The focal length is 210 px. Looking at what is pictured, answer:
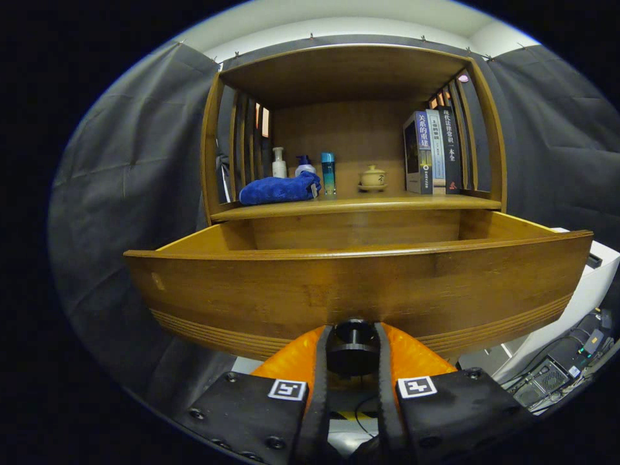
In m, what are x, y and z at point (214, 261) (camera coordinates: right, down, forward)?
(-0.079, 0.025, 0.159)

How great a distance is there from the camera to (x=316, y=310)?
0.151 m

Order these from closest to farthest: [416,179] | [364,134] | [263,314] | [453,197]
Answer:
[263,314] → [453,197] → [416,179] → [364,134]

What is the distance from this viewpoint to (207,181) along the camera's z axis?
39.8 centimetres

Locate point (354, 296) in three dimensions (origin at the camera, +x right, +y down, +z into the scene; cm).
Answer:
(3.0, 5.2, 14.1)

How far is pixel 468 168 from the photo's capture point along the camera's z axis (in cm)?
37.2

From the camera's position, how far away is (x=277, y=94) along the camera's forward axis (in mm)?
506

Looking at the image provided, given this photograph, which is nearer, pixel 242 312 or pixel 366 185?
pixel 242 312

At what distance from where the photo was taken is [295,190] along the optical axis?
19.11 inches

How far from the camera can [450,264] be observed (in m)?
0.118

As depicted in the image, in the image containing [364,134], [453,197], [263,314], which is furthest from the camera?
[364,134]

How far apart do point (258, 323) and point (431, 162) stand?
484 mm

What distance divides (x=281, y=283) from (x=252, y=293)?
31 millimetres

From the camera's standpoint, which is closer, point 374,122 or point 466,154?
point 466,154

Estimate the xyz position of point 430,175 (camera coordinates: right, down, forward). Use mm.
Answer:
(268, -154, 412)

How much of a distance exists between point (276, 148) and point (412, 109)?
0.488m

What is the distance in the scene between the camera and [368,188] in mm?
588

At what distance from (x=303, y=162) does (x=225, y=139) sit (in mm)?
722

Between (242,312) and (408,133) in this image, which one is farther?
(408,133)

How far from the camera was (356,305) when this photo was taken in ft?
0.467

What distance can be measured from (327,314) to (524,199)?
1.528 metres

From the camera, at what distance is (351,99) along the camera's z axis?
568 mm

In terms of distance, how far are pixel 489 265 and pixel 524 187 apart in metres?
1.430
